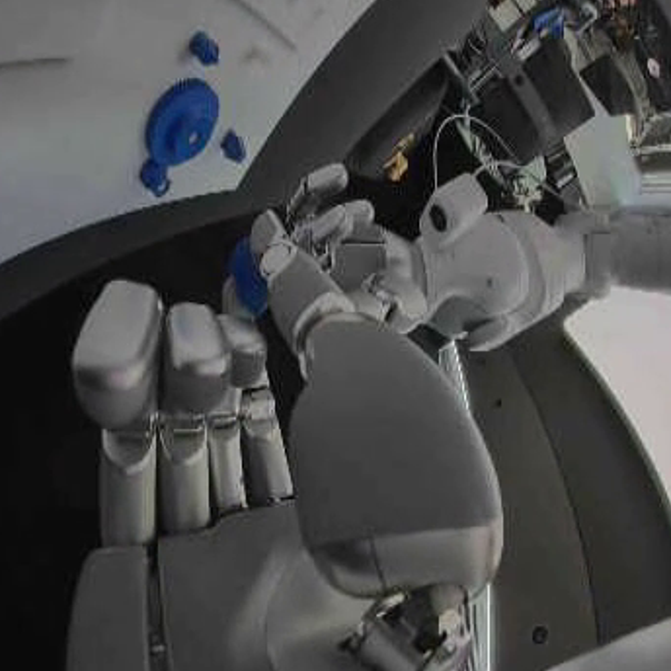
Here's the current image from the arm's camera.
Which of these two is further from the camera: the point at (x=186, y=168), the point at (x=61, y=252)? Tell me briefly.
Answer:
It's the point at (x=186, y=168).
Which of these two is further from the camera: the point at (x=123, y=188), the point at (x=157, y=231)? Tell me briefly.
Answer:
It's the point at (x=157, y=231).
Which of these two is further from the camera: the point at (x=145, y=172), the point at (x=277, y=75)? Tell me briefly.
Answer:
It's the point at (x=277, y=75).
How far away does the point at (x=301, y=69) sit from the point where this was shot? No need to be exact. Tell me briefly.
Answer:
Maybe 9 inches.
how far apart the point at (x=301, y=69) and the point at (x=123, y=188)
No need to be exact. Tell me briefly.
Answer:
I'd say 8 inches.
